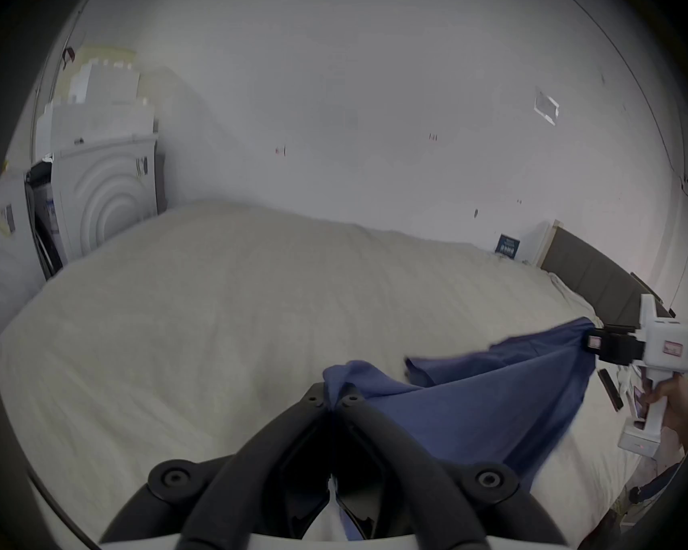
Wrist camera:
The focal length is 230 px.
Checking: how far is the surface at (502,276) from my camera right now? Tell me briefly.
Along the camera's viewing axis, the surface at (502,276) is 79.1 cm out.

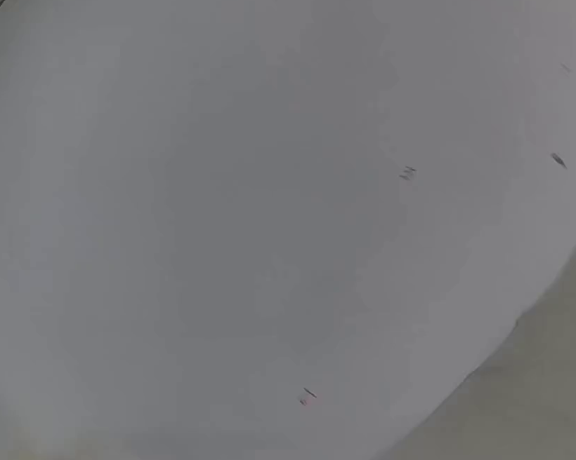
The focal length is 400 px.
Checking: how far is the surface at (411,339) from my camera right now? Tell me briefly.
Along the camera's viewing axis, the surface at (411,339) is 98.1 cm out.

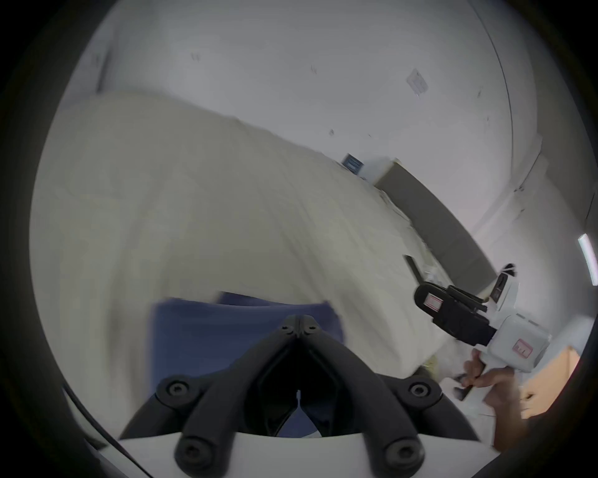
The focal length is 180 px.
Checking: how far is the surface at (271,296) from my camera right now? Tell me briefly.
Along the camera's viewing axis, the surface at (271,296) is 24.7 cm out.

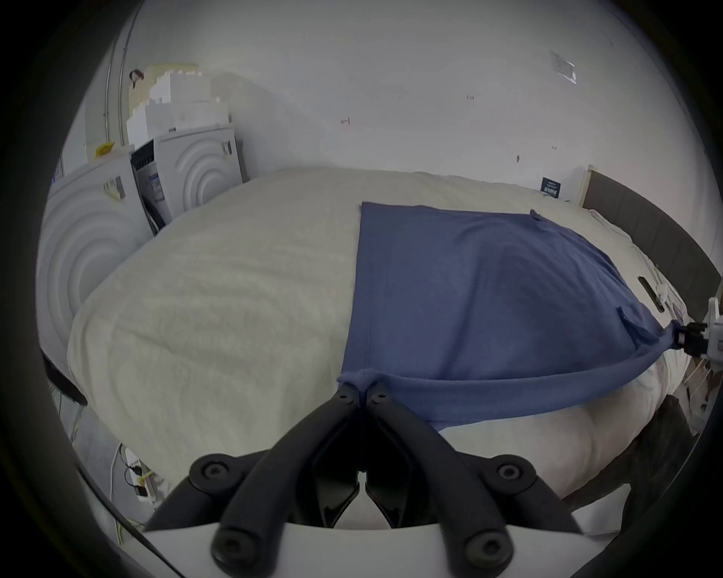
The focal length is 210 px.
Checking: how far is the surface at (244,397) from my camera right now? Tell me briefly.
Along the camera's viewing axis, the surface at (244,397) is 15.0 cm out.

